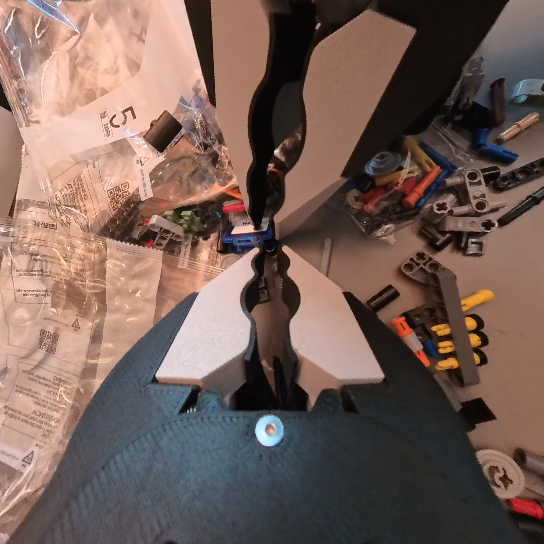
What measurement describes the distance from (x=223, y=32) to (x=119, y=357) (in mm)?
192

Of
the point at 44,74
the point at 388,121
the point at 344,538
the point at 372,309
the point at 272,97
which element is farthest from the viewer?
the point at 44,74

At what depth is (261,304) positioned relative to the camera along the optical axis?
153 millimetres

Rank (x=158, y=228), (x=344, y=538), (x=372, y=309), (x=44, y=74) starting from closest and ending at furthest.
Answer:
(x=344, y=538)
(x=372, y=309)
(x=158, y=228)
(x=44, y=74)

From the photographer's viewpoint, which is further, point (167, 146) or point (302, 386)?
point (167, 146)

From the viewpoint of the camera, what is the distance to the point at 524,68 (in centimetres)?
12.2

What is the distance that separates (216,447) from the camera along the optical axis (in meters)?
0.047

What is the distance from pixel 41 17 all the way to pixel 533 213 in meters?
0.351

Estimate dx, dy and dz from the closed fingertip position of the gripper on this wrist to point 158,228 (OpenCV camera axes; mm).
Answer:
(-76, -13, 1)

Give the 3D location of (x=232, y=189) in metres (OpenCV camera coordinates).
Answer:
(-0.026, -0.054, 0.149)

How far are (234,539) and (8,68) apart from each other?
0.299 metres

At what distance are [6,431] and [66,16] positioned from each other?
31.9 cm

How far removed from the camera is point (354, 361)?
0.068 metres

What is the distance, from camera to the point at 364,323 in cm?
8.0

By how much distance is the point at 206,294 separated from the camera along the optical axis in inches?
3.70

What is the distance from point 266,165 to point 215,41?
48 mm

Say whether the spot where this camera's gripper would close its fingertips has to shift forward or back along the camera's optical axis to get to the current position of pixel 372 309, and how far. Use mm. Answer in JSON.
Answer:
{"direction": "back", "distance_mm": 25}

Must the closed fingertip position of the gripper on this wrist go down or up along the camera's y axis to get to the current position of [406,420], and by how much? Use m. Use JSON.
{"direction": "down", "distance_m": 0.051}

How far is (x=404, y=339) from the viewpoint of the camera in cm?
11.1

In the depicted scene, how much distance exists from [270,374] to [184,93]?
188 millimetres

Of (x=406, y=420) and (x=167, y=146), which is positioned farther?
(x=167, y=146)

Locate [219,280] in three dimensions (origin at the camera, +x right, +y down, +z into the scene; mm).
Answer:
(-24, 4, 102)

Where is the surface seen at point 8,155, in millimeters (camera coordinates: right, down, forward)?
(-332, -147, 287)

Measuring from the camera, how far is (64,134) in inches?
6.63

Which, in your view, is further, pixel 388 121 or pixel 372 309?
pixel 372 309

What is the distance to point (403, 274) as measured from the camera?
12.8cm

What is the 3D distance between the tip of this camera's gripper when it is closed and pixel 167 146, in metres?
0.100
